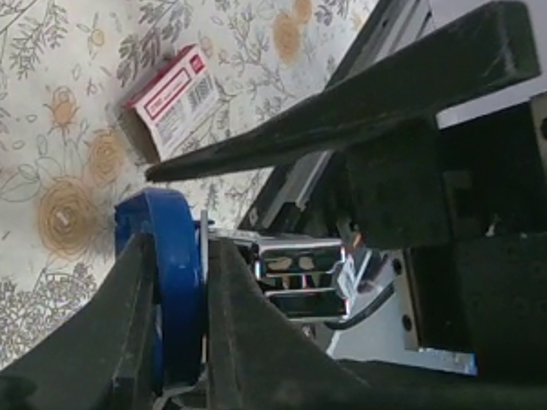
The z-distance from the camera to pixel column 132, row 246 is 13.0 cm.
The z-distance from the camera to pixel column 161, row 157 is 40.5 cm.
The z-distance from the camera to pixel column 520, row 195 is 21.3 cm.
